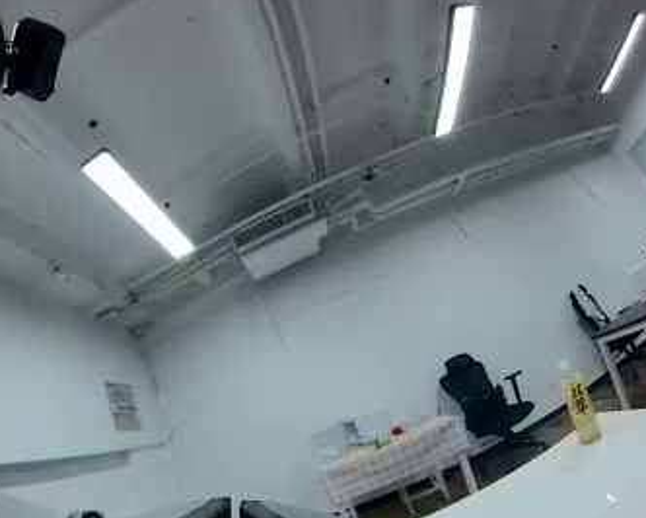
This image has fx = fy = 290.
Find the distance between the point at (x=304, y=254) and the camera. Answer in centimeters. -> Approximately 347.9 cm.
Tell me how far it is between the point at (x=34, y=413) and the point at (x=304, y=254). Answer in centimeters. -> Approximately 308.2 cm.
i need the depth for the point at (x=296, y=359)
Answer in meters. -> Approximately 3.107 m.
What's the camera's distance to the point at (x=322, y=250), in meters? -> Approximately 3.743 m.
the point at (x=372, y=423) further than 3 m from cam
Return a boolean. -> False
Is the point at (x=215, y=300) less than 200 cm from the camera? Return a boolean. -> False
